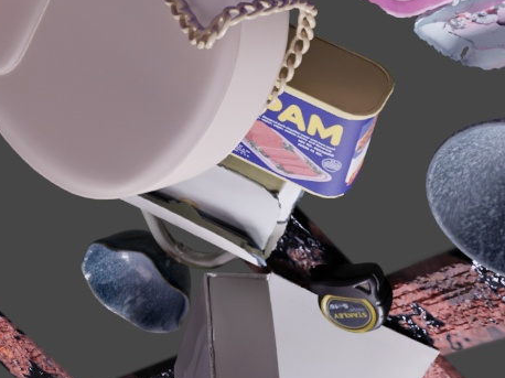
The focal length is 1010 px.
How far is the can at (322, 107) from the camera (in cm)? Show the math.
Opposite edges: (351, 51), (287, 180)
Real size ≈ 10.0 cm
Size in the image = sqrt((351 - 287)^2 + (180 - 51)^2) = 144 px
Depth = focal length * real size / size in the image = 1010 * 10.0 / 144 = 70.1 cm
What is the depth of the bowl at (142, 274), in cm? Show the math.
Opposite edges: (84, 278), (190, 278)
Real size ≈ 9.6 cm
Size in the image = 190 - 84 = 106 px
Depth = focal length * real size / size in the image = 1010 * 9.6 / 106 = 91.5 cm
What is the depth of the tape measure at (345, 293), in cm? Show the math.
Opposite edges: (309, 290), (391, 290)
Real size ≈ 6.7 cm
Size in the image = 391 - 309 = 82 px
Depth = focal length * real size / size in the image = 1010 * 6.7 / 82 = 82.5 cm
